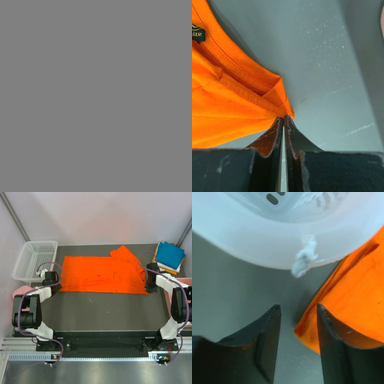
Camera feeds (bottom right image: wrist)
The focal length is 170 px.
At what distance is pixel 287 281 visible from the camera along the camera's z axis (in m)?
0.157

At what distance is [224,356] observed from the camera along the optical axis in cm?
4.7

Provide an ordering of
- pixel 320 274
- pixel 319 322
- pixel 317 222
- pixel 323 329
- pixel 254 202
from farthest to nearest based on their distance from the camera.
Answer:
pixel 320 274 > pixel 254 202 > pixel 319 322 > pixel 323 329 > pixel 317 222

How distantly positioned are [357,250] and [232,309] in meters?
0.131

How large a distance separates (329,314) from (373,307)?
0.076 metres

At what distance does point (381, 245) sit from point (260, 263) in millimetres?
152

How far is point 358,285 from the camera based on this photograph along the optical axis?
0.161 m

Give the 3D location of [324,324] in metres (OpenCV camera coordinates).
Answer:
(0.022, 0.021, 0.096)

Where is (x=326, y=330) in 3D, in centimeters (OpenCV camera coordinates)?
(2.1, 2.2, 8.8)

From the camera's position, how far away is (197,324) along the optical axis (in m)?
0.153

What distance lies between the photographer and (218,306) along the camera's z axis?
15.3 centimetres

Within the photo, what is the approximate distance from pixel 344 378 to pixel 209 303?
13.0 cm

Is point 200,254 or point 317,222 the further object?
point 200,254

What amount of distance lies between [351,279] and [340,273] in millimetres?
12

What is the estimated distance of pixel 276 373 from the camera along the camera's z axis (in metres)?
0.169

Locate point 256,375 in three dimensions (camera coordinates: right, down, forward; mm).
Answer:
(-13, 36, 68)

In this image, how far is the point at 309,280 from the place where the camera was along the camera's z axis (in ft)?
0.524

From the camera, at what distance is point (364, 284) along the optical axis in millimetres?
161

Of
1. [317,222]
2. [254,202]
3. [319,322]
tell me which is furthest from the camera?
[254,202]

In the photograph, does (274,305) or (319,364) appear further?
(319,364)

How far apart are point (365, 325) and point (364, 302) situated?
0.025 meters

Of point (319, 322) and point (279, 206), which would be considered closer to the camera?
point (319, 322)

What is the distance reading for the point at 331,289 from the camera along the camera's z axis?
16.0 centimetres
